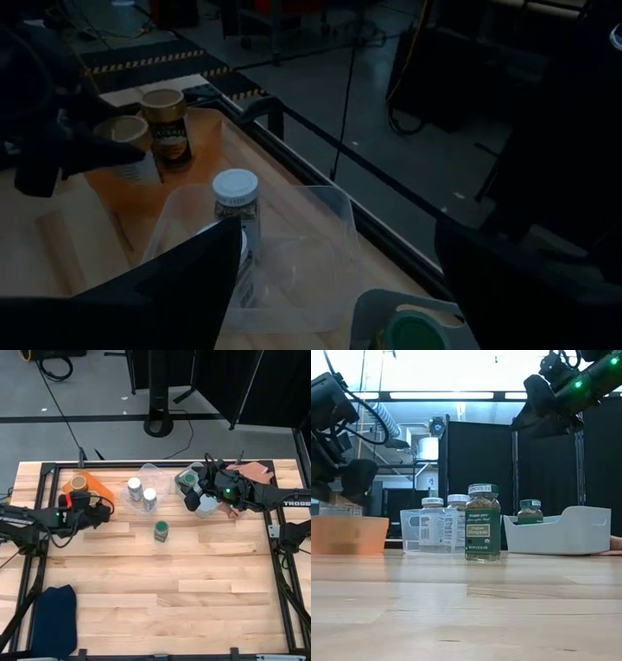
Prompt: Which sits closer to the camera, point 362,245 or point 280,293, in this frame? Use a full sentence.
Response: Point 362,245 and point 280,293 differ in depth, and the closer of them is point 280,293.

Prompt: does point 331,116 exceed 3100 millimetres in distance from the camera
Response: No.

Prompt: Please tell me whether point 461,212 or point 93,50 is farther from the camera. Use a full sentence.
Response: In this photo, of point 461,212 and point 93,50, the more distant one is point 93,50.

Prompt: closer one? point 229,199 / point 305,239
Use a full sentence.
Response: Of point 229,199 and point 305,239, the one in front from the camera's view is point 229,199.

